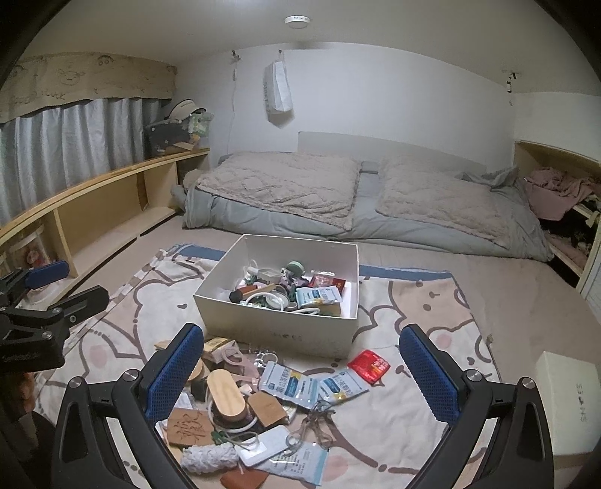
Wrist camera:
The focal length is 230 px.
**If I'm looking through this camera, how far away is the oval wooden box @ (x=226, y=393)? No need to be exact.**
Roughly 292 millimeters

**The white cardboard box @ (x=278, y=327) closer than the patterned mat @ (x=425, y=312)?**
Yes

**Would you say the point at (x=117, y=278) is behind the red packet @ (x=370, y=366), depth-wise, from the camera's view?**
Yes

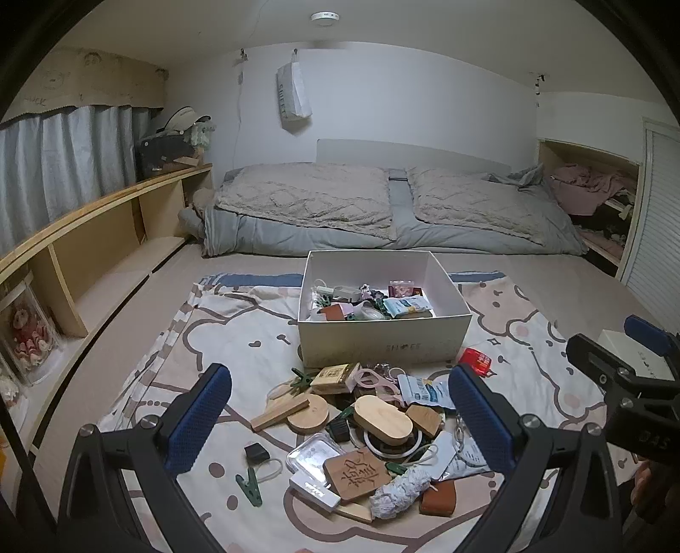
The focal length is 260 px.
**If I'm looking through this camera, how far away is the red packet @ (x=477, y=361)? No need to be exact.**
Roughly 460 millimeters

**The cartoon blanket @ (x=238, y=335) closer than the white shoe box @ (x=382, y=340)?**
No

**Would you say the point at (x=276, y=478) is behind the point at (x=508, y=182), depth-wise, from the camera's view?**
No

